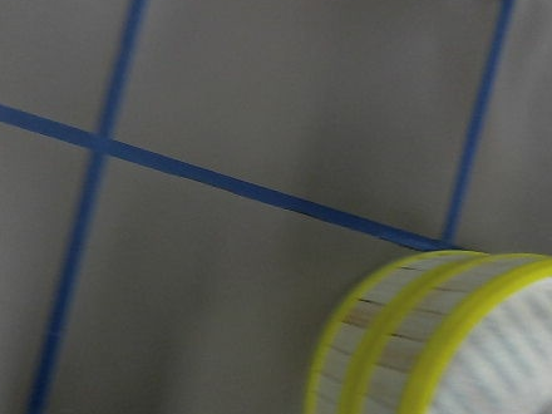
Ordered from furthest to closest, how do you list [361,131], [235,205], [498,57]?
[498,57], [361,131], [235,205]

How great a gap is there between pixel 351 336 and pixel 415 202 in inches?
4.35

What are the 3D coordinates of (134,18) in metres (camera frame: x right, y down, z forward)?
(-0.090, -0.120, 0.374)

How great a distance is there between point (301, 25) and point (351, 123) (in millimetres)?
74

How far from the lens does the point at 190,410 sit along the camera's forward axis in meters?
0.366

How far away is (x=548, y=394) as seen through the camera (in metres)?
0.334

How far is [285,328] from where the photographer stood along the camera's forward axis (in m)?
0.386

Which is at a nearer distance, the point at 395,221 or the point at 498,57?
the point at 395,221

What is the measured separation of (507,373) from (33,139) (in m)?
0.311

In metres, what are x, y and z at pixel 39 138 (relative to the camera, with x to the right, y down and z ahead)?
(-0.146, -0.042, 0.354)

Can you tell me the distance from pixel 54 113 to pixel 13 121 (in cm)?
2.5

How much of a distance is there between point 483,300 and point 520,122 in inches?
7.48

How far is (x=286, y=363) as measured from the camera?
38.4 centimetres

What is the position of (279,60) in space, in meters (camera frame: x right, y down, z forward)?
(0.002, -0.098, 0.397)

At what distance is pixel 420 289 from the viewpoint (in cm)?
35.0

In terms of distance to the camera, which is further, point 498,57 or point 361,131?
point 498,57

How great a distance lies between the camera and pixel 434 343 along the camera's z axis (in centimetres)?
29.5

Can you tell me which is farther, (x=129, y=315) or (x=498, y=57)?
(x=498, y=57)

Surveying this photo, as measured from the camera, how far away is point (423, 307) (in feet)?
1.099

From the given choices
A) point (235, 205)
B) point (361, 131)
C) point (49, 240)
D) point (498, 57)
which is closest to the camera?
point (49, 240)

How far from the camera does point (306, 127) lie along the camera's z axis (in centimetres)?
39.9

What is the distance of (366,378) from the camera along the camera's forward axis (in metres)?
0.328

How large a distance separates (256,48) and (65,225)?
170 millimetres
